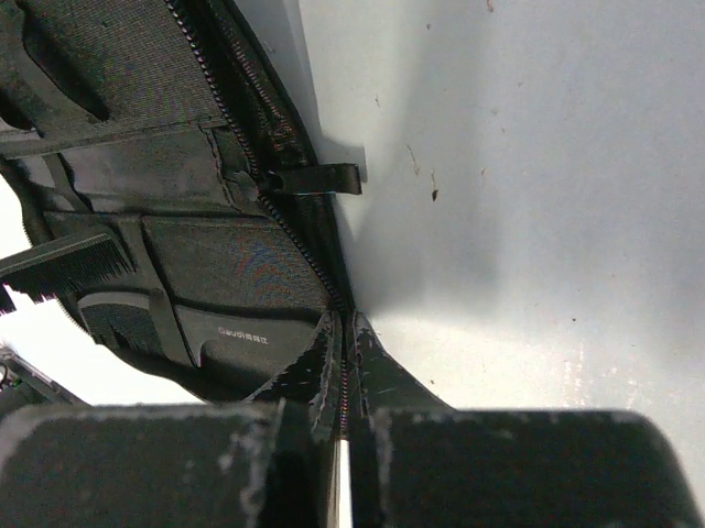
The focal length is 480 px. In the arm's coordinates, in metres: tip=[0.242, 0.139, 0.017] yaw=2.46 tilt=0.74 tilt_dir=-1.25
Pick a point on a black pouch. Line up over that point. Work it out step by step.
Black pouch: at (115, 99)
Going straight down, the gripper lands at: (359, 310)
Gap right in the image ≈ -0.083 m
Gap up in the image ≈ 0.060 m
Image right, in the arm's axes = (cos(yaw), sin(yaw)) = (cos(2.46), sin(2.46)) = (-0.777, 0.630)
Image up, in the arm's axes = (-sin(yaw), cos(yaw)) = (-0.630, -0.777)
Move = gap right × image right + gap up × image up = -0.083 × (-0.777, 0.630) + 0.060 × (-0.630, -0.777) = (0.027, -0.099) m
Target = tip + move = (0.242, 0.139) + (0.027, -0.099) = (0.269, 0.040) m
Distance to move = √(0.027² + (-0.099)²) = 0.103 m
Lined up to begin with (within 0.02 m)? 0.103 ≥ 0.02, so no
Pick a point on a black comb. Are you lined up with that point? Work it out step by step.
Black comb: at (82, 259)
Going straight down, the gripper lands at: (359, 310)
Gap right in the image ≈ -0.138 m
Gap up in the image ≈ -0.015 m, ignoring height (the point only appears above the landing spot because of the viewpoint)
Image right, in the arm's axes = (cos(yaw), sin(yaw)) = (cos(2.46), sin(2.46)) = (-0.777, 0.630)
Image up, in the arm's axes = (-sin(yaw), cos(yaw)) = (-0.630, -0.777)
Move = gap right × image right + gap up × image up = -0.138 × (-0.777, 0.630) + (-0.015) × (-0.630, -0.777) = (0.117, -0.075) m
Target = tip + move = (0.242, 0.139) + (0.117, -0.075) = (0.359, 0.064) m
Distance to move = √(0.117² + (-0.075)²) = 0.139 m
Lined up (within 0.02 m)? 0.139 ≥ 0.02, so no
